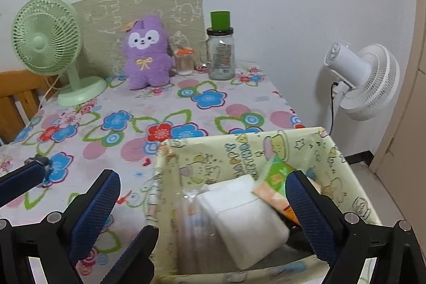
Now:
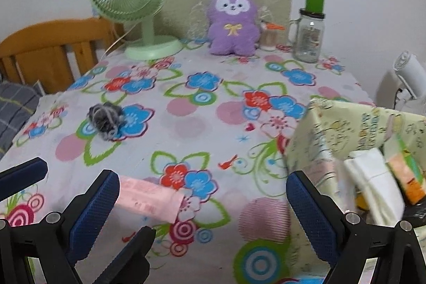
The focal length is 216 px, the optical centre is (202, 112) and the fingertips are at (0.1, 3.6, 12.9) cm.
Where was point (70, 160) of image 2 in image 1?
[16, 206]
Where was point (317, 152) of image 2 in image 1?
[149, 195]
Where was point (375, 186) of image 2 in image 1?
[224, 221]
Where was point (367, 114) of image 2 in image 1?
[230, 143]
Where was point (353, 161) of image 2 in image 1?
[203, 196]
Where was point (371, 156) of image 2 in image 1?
[232, 187]
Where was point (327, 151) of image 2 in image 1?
[153, 195]
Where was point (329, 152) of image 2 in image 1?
[155, 195]
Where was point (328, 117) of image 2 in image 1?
[186, 153]
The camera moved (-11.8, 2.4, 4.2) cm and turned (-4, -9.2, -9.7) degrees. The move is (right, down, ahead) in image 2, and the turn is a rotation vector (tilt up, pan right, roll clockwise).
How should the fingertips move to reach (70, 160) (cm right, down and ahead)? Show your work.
Same point in image 1: (16, 206)
Lens distortion: too large to triangulate
Depth ~ 26.5 cm
Right of the camera ~ -19.0 cm
Down from the camera ~ 7.0 cm
Offset = (right, down, depth) - fingertips = (-19.0, 7.0, 26.5) - (0.1, 3.6, 12.9) = (-19.1, 3.4, 13.6) cm
Would closing now pinch that exact spot? no
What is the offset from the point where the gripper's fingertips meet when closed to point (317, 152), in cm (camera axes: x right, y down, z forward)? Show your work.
Same point in image 1: (149, 195)
Lens distortion: too large to triangulate
Depth ~ 15.0 cm
Right of the camera ~ 9.0 cm
Down from the camera ~ 3.1 cm
Offset = (right, down, depth) - fingertips = (9.0, 3.1, 15.0) - (0.1, 3.6, 12.9) = (8.9, -0.5, 2.1) cm
Would closing now pinch that exact spot? no
